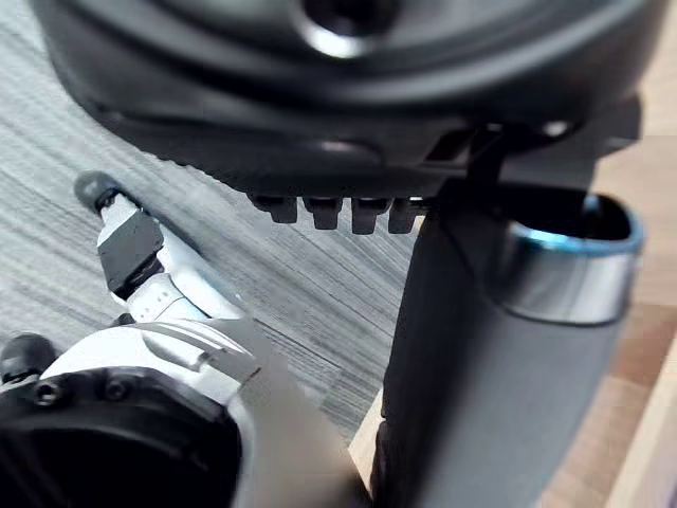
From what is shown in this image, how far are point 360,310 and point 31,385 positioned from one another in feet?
1.860

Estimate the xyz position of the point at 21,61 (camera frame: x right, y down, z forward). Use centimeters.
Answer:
(-44.3, -28.1, 40.6)

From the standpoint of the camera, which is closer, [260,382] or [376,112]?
[376,112]

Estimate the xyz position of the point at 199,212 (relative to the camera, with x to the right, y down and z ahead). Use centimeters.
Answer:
(-25.5, -9.8, 52.9)

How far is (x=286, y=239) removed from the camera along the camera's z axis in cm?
59.4

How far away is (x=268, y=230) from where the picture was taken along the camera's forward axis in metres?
0.580

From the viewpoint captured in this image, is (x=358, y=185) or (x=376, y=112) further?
(x=358, y=185)

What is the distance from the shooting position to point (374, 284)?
26.89 inches

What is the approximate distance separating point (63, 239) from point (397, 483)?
589 mm

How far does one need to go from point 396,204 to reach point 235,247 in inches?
19.46

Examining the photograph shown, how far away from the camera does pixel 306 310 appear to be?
62.4 cm

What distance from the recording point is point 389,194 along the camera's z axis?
0.076 meters

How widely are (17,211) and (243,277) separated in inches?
12.51

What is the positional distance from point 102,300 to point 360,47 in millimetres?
597

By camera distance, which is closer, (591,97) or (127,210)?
(591,97)

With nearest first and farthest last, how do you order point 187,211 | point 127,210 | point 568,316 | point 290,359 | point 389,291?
point 568,316, point 127,210, point 187,211, point 290,359, point 389,291

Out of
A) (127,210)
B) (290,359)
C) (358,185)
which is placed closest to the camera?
(358,185)

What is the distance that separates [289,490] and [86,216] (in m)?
0.545

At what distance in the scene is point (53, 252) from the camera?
455 mm

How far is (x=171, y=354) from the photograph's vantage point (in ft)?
0.500

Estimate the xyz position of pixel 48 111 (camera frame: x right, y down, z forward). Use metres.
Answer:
(-0.420, -0.220, 0.429)

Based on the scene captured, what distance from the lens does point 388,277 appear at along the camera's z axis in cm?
69.6

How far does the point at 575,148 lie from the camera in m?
0.046
